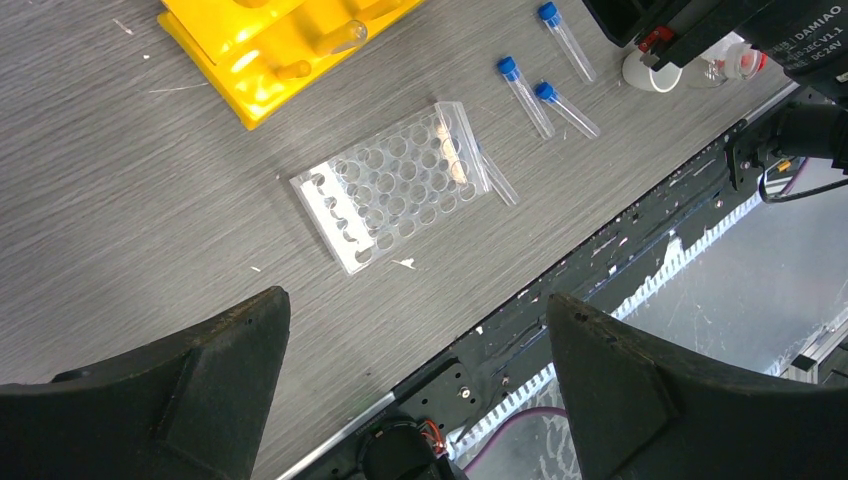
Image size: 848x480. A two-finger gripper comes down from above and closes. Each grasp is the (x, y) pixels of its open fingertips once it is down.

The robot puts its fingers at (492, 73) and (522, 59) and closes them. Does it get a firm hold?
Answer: Yes

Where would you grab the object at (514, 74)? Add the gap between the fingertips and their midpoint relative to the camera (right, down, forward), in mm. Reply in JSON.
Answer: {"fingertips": [[497, 88], [518, 54]], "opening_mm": 33, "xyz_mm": [70, -142, 357]}

